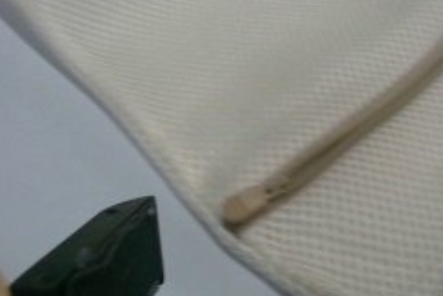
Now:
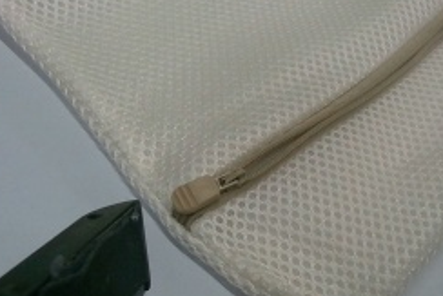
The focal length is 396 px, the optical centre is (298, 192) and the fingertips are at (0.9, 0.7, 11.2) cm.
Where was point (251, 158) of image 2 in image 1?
[295, 167]
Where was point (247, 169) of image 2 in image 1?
[292, 178]
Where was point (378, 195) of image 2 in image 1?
[421, 196]
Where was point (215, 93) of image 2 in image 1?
[254, 105]
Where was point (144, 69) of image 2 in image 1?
[185, 87]
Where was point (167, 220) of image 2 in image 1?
[218, 229]
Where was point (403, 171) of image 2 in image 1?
out of view
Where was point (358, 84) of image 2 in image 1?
[394, 87]
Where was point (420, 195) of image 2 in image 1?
out of view
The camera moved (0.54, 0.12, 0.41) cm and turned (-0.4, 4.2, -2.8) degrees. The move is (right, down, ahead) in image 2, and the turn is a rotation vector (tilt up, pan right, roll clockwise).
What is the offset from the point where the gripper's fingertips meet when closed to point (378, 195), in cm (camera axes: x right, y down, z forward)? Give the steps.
Same point in image 1: (421, 196)
Lens distortion: small
With the camera's turn undone = (421, 196) rotated by (0.4, -4.2, 2.8) degrees = (390, 198)
Parallax in x = 390 - 378 = 12 px
Pixels from centre = 390 - 298 = 92 px
Depth = (focal length * move right - pixels from centre * move ahead) / parallax = (396 * 0.54 - 92 * 0.41) / 12 = (213.84 - 37.72) / 12 = 176.12 / 12 = 14.7 cm
Right of the camera = (x - centre x) * depth / focal length = (378 - 298) * 14.7 / 396 = 3.0 cm
Down from the camera = (y - centre y) * depth / focal length = (195 - 192) * 14.7 / 396 = 0.1 cm
Offset = (right, down, depth) - fingertips = (3.0, 0.1, 14.7) - (0.9, 0.7, 11.2) = (2.1, -0.6, 3.5) cm
Would closing now pinch that exact spot? no
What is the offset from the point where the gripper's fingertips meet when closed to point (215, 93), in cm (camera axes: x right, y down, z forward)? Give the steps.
Same point in image 1: (254, 105)
Lens distortion: small
With the camera's turn undone = (254, 105) rotated by (0.4, -4.2, 2.8) degrees = (229, 98)
Parallax in x = 229 - 215 = 14 px
Pixels from centre = 229 - 298 = -69 px
Depth = (focal length * move right - pixels from centre * move ahead) / parallax = (396 * 0.54 - (-69) * 0.41) / 14 = (213.84 - (-28.29)) / 14 = 242.13 / 14 = 17.3 cm
Right of the camera = (x - centre x) * depth / focal length = (215 - 298) * 17.3 / 396 = -3.6 cm
Down from the camera = (y - centre y) * depth / focal length = (93 - 192) * 17.3 / 396 = -4.3 cm
Offset = (right, down, depth) - fingertips = (-3.6, -4.3, 17.3) - (0.9, 0.7, 11.2) = (-4.5, -5.0, 6.1) cm
Would closing now pinch that exact spot? no
